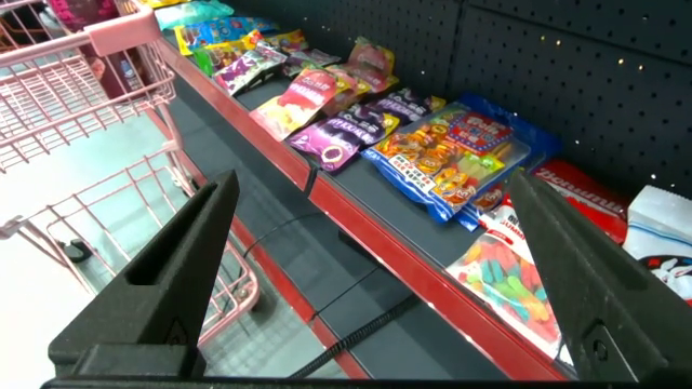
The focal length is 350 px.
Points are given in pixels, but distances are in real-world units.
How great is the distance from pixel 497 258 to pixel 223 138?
1.05 metres

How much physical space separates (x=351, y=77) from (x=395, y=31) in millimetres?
114

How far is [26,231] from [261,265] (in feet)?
2.60

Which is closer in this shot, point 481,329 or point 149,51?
point 481,329

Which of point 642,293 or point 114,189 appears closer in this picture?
point 642,293

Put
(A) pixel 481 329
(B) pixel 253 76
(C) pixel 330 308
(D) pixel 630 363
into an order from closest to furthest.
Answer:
(D) pixel 630 363 → (A) pixel 481 329 → (B) pixel 253 76 → (C) pixel 330 308

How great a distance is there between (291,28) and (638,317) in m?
0.97

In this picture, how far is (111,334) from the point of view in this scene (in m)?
0.07

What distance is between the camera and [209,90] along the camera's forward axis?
2.396ft

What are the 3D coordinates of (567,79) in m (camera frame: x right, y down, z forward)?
(0.288, -0.154, 0.470)

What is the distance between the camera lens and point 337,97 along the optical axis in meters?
0.60

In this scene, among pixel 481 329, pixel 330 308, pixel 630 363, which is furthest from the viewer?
pixel 330 308

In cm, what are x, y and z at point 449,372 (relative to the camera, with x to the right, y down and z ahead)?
(19.6, 34.2, 69.4)

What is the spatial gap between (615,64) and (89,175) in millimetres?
1509

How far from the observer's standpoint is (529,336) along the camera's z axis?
34.2 centimetres

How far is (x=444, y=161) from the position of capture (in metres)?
0.47

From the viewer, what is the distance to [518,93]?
53.0cm

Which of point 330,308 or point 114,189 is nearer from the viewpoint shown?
point 330,308

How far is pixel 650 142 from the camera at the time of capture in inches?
17.14

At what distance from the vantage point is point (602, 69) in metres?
0.43

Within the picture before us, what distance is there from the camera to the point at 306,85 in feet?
2.05

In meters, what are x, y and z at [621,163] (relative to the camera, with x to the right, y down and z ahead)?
(0.357, -0.042, 0.469)

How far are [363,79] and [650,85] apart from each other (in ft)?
1.36
